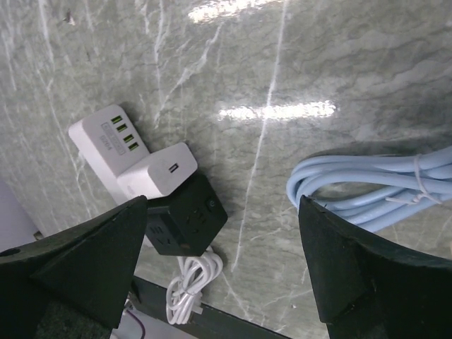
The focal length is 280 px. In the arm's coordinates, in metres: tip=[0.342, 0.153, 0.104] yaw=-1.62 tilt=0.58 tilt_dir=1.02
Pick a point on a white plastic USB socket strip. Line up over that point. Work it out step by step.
White plastic USB socket strip: pixel (132, 172)
Spot straight below the gripper: (284, 134)
Gap right in the picture ≈ -0.117 m
Gap up in the picture ≈ -0.044 m
Picture right, in the arm's axes = (cos(yaw), sin(yaw)) = (cos(-1.62), sin(-1.62)) = (-0.049, -0.999)
Picture up, in the arm's axes = (-sin(yaw), cos(yaw)) = (0.999, -0.049)
Move = gap right · picture right + gap up · picture up = -0.117 · (-0.049, -0.999) + (-0.044) · (0.999, -0.049) = (-0.038, 0.119) m
Goal = tip + move = (0.342, 0.153) + (-0.038, 0.119) = (0.304, 0.272) m
Length of the move = √((-0.038)² + 0.119²) = 0.125 m
Lined up before moving (within 0.02 m)? 0.125 ≥ 0.02, so no
